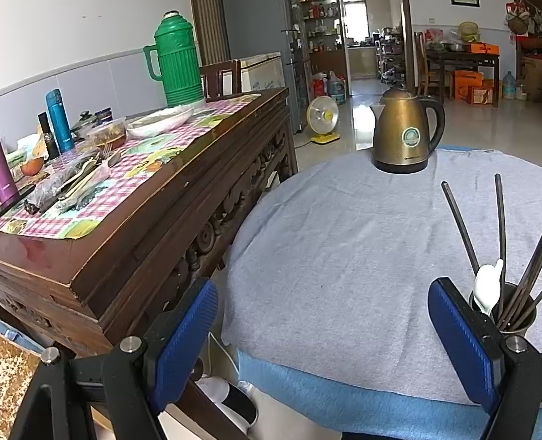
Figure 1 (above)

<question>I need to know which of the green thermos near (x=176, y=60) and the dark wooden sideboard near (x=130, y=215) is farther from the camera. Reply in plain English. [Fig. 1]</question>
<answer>Looking at the green thermos near (x=176, y=60) and the dark wooden sideboard near (x=130, y=215), the one further back is the green thermos.</answer>
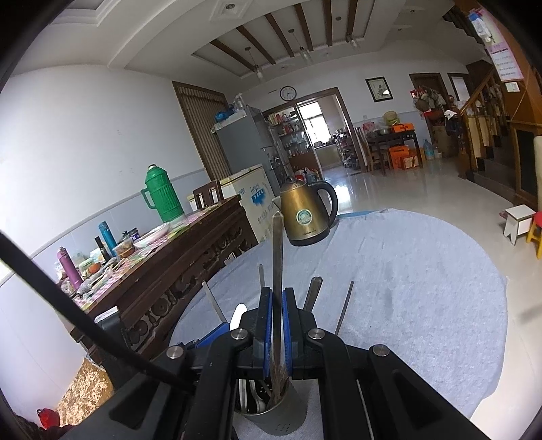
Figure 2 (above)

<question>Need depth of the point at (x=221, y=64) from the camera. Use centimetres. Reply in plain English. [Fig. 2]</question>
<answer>The scene depth at the point at (x=221, y=64) is 278.5 cm.</answer>
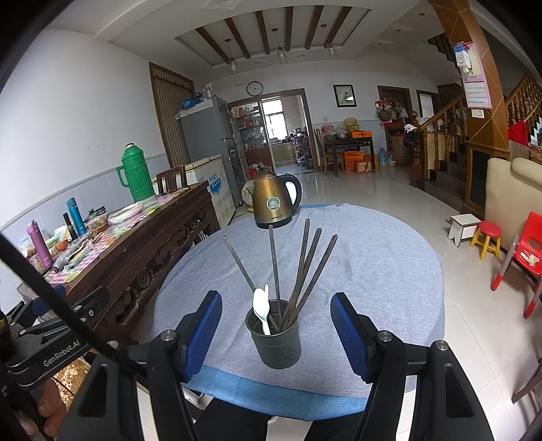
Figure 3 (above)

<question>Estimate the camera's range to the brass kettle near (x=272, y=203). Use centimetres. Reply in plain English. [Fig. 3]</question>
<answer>The brass kettle near (x=272, y=203) sits 81.4 cm from the camera.</answer>
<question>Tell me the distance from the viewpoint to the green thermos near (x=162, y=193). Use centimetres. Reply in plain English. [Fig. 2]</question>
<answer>From the lens, the green thermos near (x=162, y=193) is about 92.1 cm away.</answer>
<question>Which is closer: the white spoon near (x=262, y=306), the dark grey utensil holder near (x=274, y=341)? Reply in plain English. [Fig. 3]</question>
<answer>Looking at the white spoon near (x=262, y=306) and the dark grey utensil holder near (x=274, y=341), what sits nearer the lens is the dark grey utensil holder.</answer>
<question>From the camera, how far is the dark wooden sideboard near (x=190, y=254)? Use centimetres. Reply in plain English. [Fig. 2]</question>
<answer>Judging by eye, the dark wooden sideboard near (x=190, y=254) is 71.7 cm from the camera.</answer>
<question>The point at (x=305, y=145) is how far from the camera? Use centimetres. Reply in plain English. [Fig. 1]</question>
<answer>The estimated depth of the point at (x=305, y=145) from the camera is 293.2 cm.</answer>
